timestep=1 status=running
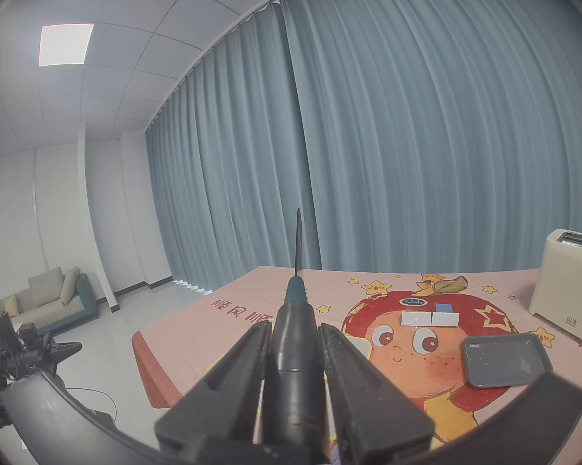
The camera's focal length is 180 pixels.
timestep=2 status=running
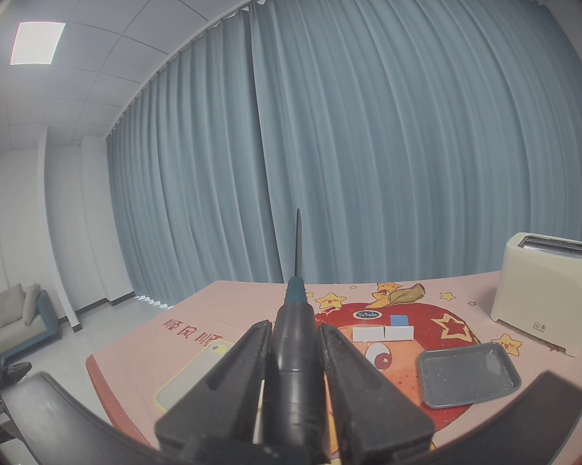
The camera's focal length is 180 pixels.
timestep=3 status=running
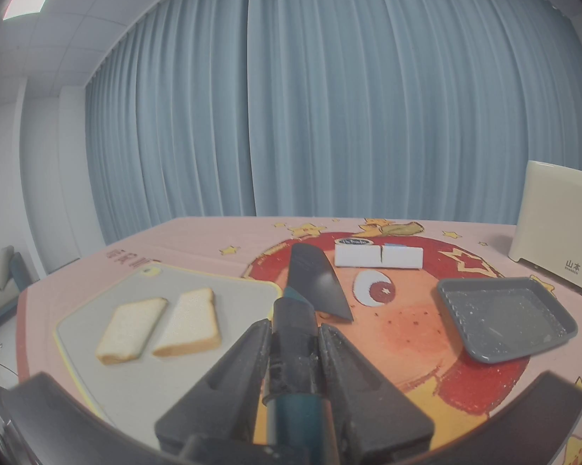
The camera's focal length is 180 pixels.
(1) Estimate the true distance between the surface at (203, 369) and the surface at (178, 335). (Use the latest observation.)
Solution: 4 cm.
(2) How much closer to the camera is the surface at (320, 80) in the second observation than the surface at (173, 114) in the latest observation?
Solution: 18 cm.
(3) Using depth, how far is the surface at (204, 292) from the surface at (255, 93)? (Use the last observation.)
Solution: 106 cm.
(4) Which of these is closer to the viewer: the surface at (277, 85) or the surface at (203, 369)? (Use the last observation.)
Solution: The surface at (203, 369).
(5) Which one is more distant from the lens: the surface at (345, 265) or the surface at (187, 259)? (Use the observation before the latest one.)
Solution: The surface at (187, 259).
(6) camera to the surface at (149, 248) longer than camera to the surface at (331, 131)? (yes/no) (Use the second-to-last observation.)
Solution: Yes.
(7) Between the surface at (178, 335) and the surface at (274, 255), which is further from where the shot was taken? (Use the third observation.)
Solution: The surface at (274, 255).
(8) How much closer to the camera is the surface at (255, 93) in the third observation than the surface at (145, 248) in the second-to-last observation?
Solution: 111 cm.
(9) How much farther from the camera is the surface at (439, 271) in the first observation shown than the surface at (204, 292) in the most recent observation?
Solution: 66 cm.
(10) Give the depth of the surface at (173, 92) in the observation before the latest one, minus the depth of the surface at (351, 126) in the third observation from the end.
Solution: 37 cm.
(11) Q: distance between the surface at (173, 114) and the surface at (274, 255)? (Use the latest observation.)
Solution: 144 cm.
